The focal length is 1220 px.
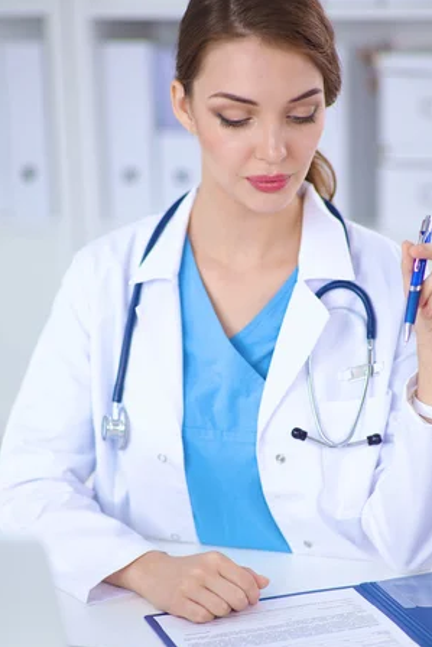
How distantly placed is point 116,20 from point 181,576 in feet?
8.30

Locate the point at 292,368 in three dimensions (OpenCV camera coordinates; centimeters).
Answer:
(10, 6, 161)

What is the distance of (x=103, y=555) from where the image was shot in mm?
1430

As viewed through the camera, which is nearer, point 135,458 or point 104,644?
point 104,644

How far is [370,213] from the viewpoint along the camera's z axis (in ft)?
11.4

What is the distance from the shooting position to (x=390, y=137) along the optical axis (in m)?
3.19

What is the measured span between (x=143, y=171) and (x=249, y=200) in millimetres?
1843

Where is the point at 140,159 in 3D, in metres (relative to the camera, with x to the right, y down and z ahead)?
(-0.21, -0.45, 3.39)

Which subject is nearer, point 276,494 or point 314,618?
point 314,618

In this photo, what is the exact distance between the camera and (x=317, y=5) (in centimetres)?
160

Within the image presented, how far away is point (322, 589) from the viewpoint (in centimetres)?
136

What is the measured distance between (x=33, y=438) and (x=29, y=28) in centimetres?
244

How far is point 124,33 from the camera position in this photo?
3.64m

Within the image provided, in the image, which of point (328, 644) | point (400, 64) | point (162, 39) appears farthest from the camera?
point (162, 39)

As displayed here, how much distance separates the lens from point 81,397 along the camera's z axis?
1.65 metres

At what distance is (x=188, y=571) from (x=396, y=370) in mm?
433

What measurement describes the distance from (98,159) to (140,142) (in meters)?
0.15

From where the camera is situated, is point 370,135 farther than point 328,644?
Yes

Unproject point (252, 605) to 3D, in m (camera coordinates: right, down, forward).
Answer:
(0.04, 0.31, 1.32)

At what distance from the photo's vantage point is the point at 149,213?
342 cm

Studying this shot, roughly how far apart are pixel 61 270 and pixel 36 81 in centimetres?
54

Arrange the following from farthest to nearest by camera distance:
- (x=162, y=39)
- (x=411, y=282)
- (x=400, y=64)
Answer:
(x=162, y=39) > (x=400, y=64) > (x=411, y=282)

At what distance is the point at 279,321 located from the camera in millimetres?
1683
